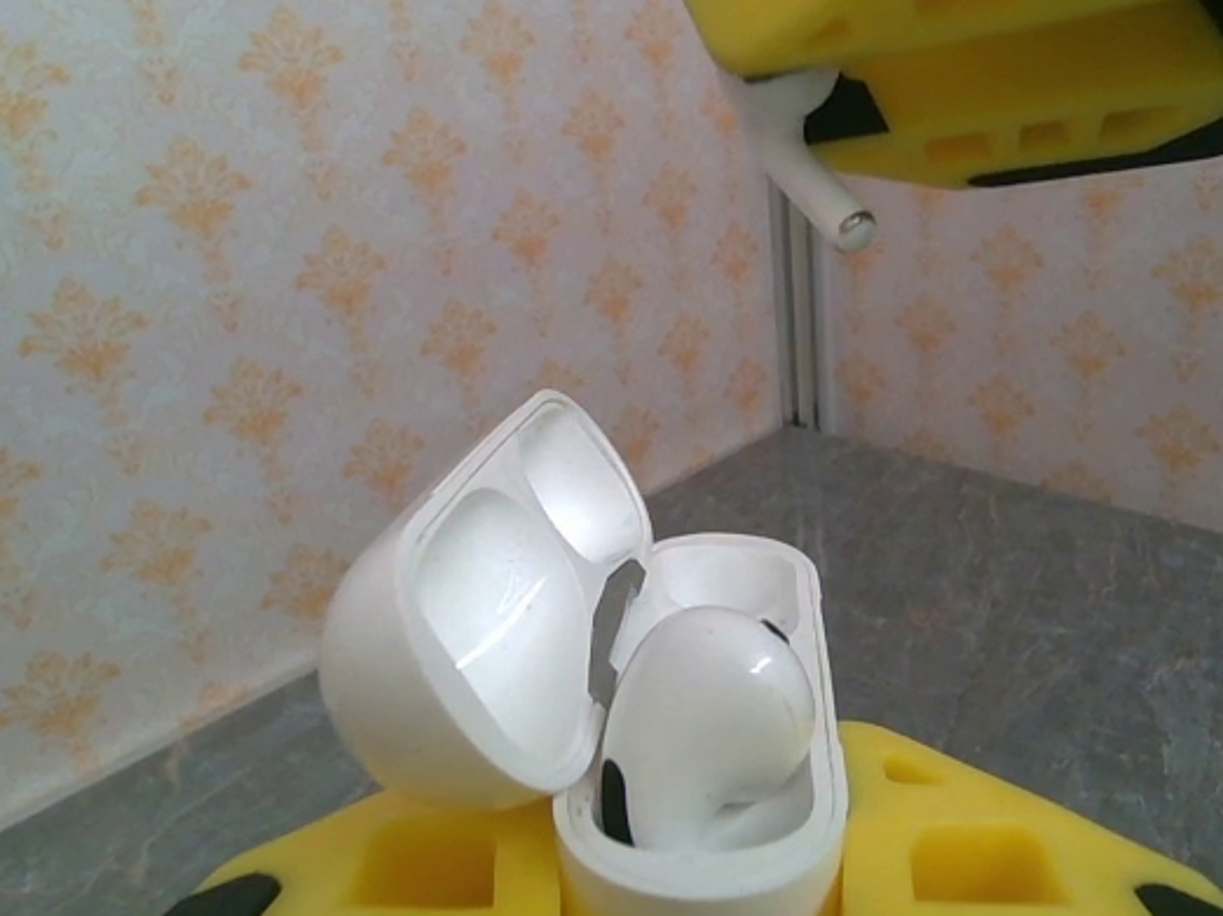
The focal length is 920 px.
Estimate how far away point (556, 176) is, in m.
0.667
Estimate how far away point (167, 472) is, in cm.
51.8
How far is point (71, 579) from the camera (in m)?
0.493
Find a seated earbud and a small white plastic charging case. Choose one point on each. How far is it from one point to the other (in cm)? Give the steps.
Seated earbud: pixel (715, 711), depth ~ 6.7 cm
Small white plastic charging case: pixel (460, 682), depth ~ 6.2 cm
Offset in the image plane ~ 1.8 cm
Depth offset = 6.7 - 6.2 = 0.5 cm
Straight-line distance = sqrt(offset in the image plane**2 + depth offset**2) = sqrt(1.8**2 + 0.5**2) = 1.9 cm
